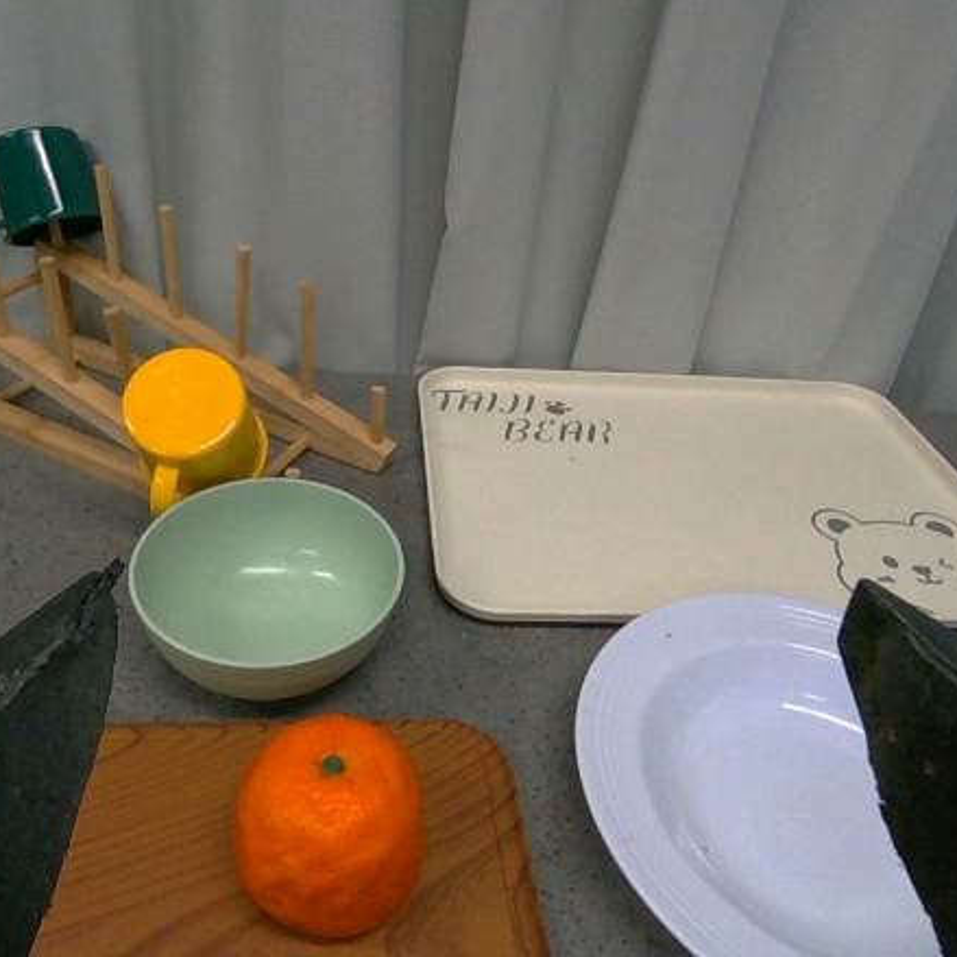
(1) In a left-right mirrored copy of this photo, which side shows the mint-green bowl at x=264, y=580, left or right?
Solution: right
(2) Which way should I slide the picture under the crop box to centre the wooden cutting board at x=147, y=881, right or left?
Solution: right
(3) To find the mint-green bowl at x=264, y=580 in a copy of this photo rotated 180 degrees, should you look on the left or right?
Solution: right
